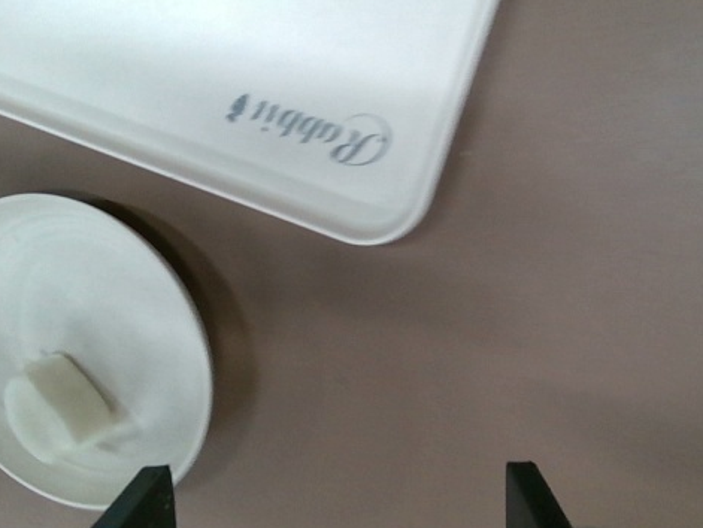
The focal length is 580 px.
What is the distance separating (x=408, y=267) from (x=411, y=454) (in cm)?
10.9

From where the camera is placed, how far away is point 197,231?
33.3 centimetres

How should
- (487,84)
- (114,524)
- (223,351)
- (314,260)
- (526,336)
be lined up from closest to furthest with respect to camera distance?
1. (114,524)
2. (487,84)
3. (526,336)
4. (314,260)
5. (223,351)

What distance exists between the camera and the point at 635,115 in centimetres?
25.4

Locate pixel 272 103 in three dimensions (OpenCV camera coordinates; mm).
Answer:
(-40, -83, 300)

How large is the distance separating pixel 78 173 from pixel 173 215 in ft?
0.22

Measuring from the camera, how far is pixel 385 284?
30.7cm

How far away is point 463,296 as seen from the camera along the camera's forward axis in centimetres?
29.6

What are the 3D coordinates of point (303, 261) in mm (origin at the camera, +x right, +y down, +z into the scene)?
(-26, -1, 318)

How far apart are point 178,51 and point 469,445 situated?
263mm

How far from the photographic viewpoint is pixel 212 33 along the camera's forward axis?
30.1 cm

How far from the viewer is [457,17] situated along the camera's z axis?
0.26 meters

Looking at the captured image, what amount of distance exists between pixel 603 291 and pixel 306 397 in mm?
173

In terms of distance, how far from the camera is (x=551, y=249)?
0.28m

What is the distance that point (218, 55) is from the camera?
30.2 cm

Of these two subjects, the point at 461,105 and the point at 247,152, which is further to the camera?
the point at 247,152

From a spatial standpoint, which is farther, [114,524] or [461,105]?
[461,105]

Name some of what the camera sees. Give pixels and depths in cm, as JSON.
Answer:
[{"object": "tray", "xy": [196, 39], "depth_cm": 30.4}]
